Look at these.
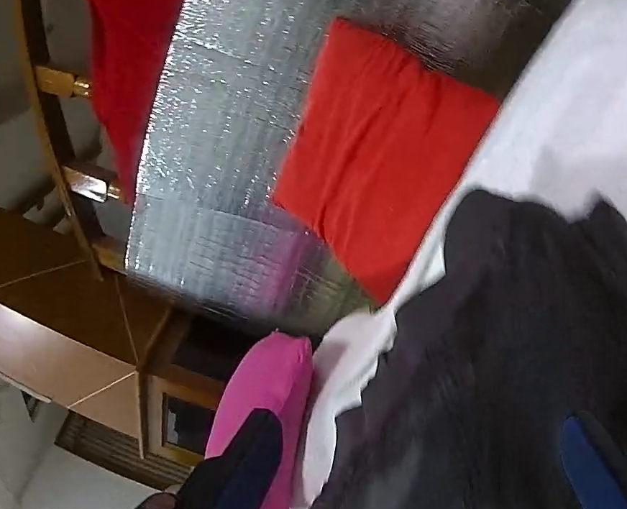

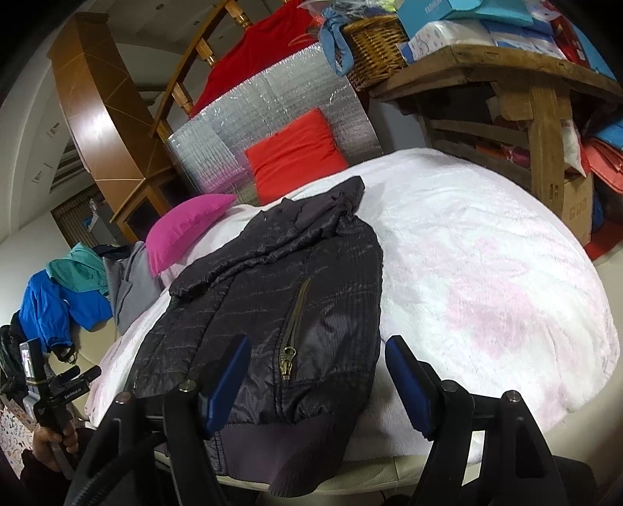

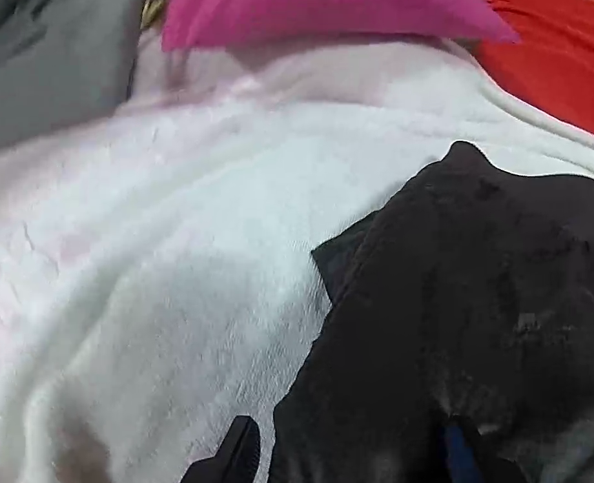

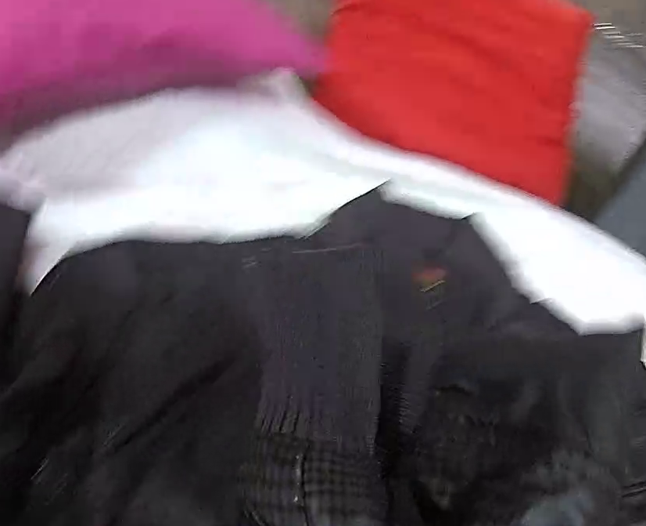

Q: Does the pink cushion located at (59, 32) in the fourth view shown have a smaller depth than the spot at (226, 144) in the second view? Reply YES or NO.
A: YES.
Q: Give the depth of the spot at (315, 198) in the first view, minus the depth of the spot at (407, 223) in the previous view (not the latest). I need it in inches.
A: 26.7 in.
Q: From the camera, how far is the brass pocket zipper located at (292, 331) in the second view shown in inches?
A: ~9.1 in.
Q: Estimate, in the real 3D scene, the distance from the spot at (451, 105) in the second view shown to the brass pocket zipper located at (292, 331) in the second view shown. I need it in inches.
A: ~44.7 in.
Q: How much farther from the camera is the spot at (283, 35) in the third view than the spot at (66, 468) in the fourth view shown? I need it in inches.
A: 7.8 in.
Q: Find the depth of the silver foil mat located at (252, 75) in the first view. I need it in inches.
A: ~33.1 in.
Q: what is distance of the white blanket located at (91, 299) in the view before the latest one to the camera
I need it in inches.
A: ~7.5 in.
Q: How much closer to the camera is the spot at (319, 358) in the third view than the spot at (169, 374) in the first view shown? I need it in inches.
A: 37.8 in.
